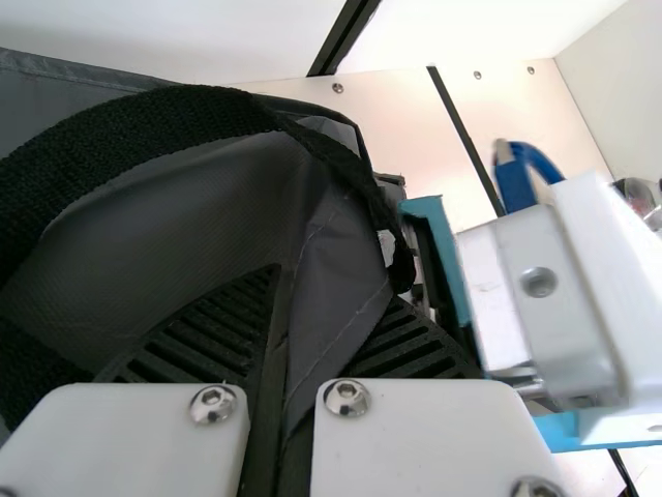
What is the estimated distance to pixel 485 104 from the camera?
1.969 ft

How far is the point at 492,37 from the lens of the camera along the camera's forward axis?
0.567 meters

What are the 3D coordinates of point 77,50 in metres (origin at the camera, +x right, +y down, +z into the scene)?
(-0.200, -0.151, 0.314)

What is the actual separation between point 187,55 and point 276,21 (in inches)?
3.46

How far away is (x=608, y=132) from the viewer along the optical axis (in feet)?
2.225

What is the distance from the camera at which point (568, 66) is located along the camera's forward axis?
0.710 m

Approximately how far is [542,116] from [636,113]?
0.477ft

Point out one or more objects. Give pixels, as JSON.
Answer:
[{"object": "bag", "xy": [337, 243]}]

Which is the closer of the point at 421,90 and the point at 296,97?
the point at 296,97

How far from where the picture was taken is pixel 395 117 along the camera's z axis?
514 mm

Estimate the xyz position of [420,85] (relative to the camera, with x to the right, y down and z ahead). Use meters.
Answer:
(0.122, -0.215, 0.551)

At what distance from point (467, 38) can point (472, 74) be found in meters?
0.075

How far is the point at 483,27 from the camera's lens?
52.9cm

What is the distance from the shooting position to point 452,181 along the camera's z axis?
0.521 meters

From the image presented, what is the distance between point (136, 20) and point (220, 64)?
3.80 inches

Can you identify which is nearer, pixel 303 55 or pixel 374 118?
pixel 303 55

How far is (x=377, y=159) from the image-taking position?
0.481 m

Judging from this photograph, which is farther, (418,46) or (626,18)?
(626,18)
